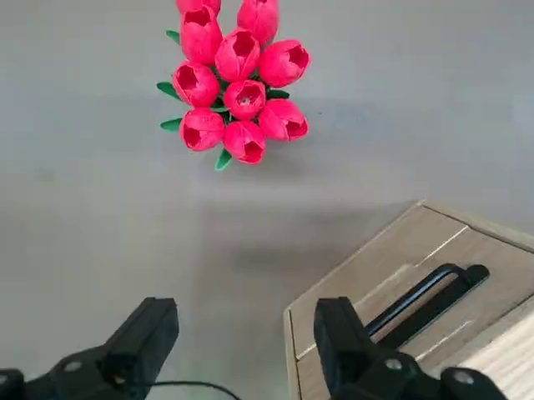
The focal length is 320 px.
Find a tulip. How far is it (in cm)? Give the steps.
Pixel: (238, 92)
Endpoints: (224, 99), (265, 99)
Apparent size = 265 - 224 = 41 px
Real size ~ 3.3 cm
Distance from the camera = focal length * real size / apparent size = 320 * 3.3 / 41 = 25.8 cm
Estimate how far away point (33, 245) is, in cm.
60.5
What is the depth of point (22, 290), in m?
0.621
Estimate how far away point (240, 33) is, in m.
0.224
